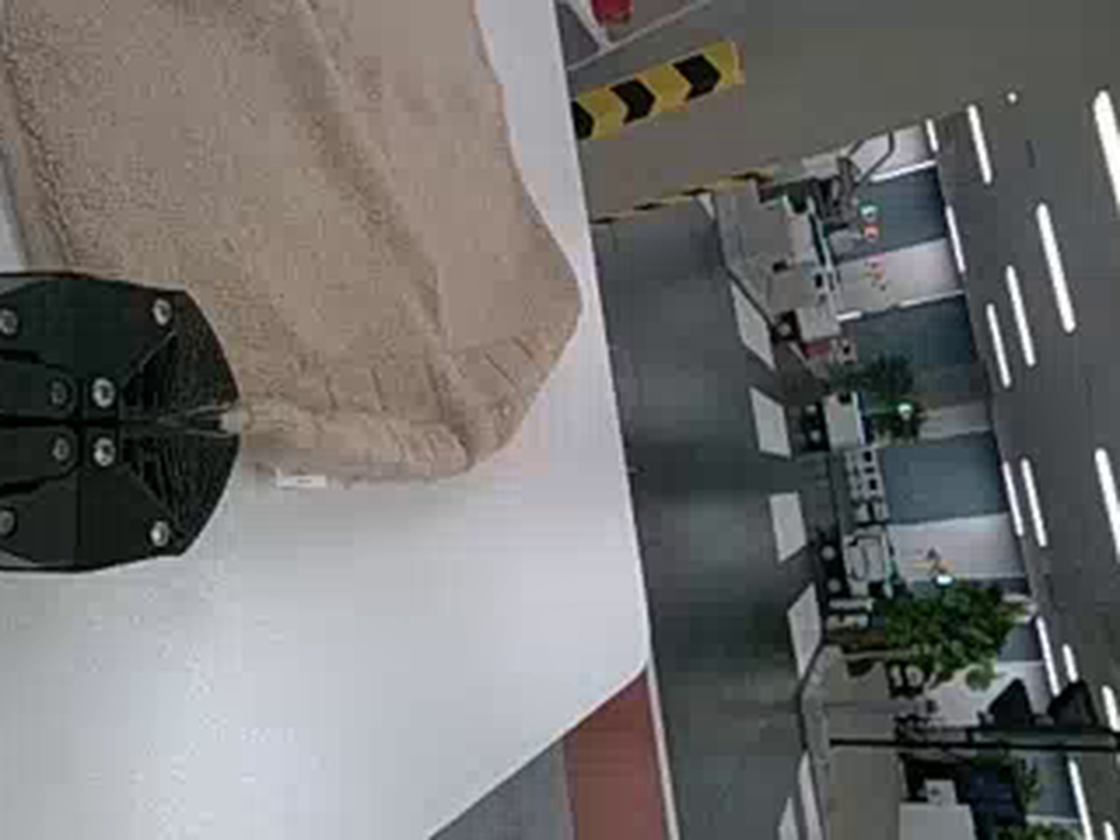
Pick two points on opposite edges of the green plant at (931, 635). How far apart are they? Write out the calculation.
True span ≈ 126.9 cm
Edges: (887, 635), (1006, 635)
Span in pixels = 1006 - 887 = 119 px
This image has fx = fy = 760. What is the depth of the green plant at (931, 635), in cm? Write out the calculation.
Depth = focal length * true span / span in pixels = 760 * 126.9 / 119 = 810.5 cm
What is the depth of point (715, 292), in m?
5.897
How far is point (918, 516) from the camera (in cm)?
1254.3
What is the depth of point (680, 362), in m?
4.448
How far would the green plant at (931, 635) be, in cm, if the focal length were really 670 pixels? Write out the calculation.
Depth = focal length * true span / span in pixels = 670 * 126.9 / 119 = 714.5 cm
